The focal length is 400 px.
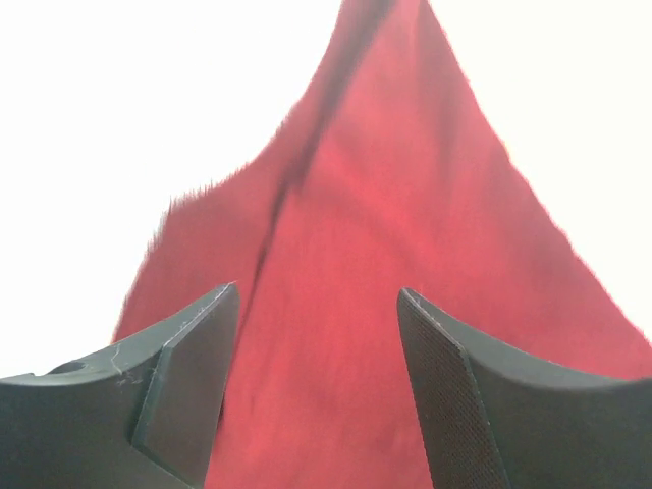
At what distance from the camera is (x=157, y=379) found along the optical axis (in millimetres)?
80

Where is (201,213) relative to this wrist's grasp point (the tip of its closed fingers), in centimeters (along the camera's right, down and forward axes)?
(-6.2, -3.7, 6.8)

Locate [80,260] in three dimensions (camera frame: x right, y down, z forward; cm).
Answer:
(-12.0, 0.6, 20.1)

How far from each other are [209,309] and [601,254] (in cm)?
37.5

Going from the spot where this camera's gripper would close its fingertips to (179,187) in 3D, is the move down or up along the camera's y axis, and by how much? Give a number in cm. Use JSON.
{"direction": "up", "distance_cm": 5.0}

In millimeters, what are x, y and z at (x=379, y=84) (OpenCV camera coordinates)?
(36, -97, 236)

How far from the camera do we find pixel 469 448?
0.261 ft

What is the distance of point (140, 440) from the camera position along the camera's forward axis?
0.072 metres

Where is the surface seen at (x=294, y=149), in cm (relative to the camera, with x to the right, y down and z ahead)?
(-1.3, -5.6, 22.7)

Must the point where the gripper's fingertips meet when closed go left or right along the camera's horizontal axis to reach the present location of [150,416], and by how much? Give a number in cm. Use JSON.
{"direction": "left", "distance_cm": 3.1}

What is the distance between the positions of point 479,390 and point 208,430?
79 mm

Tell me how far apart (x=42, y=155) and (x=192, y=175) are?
0.067 metres

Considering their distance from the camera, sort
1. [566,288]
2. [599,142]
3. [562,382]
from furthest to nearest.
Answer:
[566,288], [599,142], [562,382]

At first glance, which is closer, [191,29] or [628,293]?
[191,29]

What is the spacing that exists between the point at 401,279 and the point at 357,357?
0.206ft

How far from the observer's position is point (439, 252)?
28.4 centimetres

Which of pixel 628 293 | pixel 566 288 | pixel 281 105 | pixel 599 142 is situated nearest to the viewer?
pixel 281 105

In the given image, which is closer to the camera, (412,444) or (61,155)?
(61,155)

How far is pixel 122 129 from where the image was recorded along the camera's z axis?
0.633 feet

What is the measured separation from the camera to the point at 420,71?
24.4 centimetres

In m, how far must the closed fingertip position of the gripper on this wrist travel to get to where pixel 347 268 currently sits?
0.113

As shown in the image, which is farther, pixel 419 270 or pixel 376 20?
pixel 419 270

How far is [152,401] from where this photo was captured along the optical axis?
0.077 metres

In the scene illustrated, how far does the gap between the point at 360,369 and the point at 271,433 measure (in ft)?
0.245

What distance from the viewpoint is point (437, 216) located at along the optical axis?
27.6 cm

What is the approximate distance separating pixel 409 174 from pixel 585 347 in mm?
278

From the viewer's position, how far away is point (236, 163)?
217 mm
